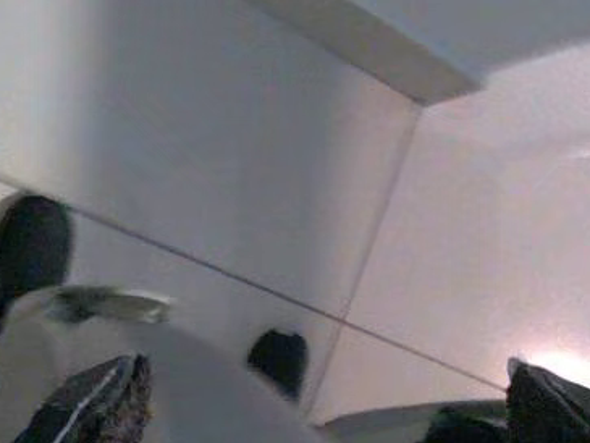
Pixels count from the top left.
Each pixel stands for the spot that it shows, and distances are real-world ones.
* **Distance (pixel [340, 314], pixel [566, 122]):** 0.410 meters
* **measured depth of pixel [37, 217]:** 0.565 meters
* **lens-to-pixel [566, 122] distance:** 0.898 meters
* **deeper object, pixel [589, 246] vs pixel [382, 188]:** pixel [589, 246]
